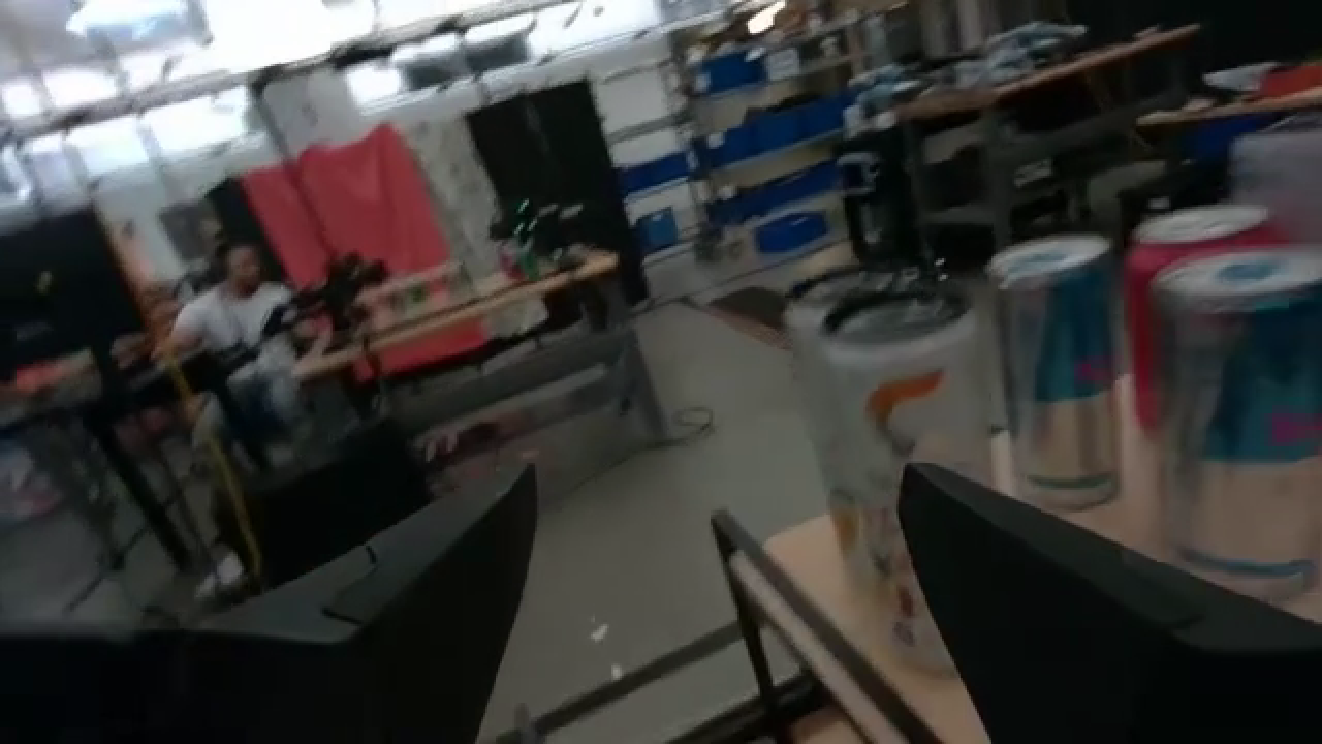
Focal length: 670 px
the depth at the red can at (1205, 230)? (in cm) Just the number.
34.6

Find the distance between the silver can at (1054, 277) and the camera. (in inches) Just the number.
12.6

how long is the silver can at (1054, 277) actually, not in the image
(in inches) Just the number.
5.7

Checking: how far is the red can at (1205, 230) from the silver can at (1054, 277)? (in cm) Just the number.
10.4

